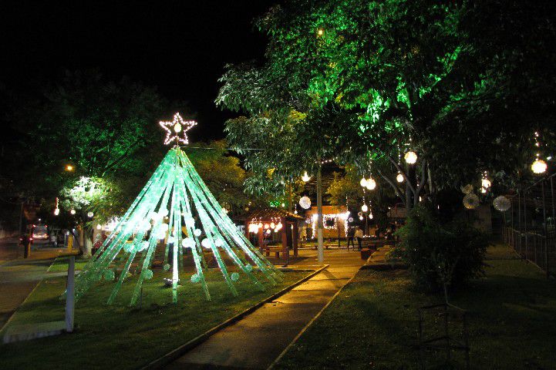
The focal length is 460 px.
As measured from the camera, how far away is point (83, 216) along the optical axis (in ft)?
102

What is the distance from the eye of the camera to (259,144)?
50.9ft

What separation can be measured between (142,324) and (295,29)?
7557 millimetres

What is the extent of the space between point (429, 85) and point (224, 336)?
23.2 feet

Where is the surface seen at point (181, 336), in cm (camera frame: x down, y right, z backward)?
(270, -172, -812)

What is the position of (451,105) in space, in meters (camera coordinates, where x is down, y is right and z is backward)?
(-1.86, 4.05, -10.66)

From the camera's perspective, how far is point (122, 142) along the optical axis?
27.5 m

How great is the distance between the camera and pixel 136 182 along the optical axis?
24.7 m

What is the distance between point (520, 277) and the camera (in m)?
13.5

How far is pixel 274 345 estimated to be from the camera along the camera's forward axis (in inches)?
293

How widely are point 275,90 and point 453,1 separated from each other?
5.37 m

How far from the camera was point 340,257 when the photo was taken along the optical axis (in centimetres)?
2556

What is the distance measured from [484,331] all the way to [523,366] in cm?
173

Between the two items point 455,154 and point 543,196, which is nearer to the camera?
point 455,154

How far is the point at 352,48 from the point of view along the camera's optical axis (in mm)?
10875

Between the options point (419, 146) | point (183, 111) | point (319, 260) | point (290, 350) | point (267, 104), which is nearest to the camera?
point (290, 350)

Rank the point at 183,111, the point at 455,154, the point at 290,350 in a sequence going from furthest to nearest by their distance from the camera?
1. the point at 183,111
2. the point at 455,154
3. the point at 290,350

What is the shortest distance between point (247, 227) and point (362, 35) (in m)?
16.3

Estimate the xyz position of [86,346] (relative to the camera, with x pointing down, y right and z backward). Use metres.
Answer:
(2.74, -3.24, -7.73)

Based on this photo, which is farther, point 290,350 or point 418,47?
point 418,47

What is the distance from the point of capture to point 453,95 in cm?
980

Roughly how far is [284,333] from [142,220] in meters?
6.84
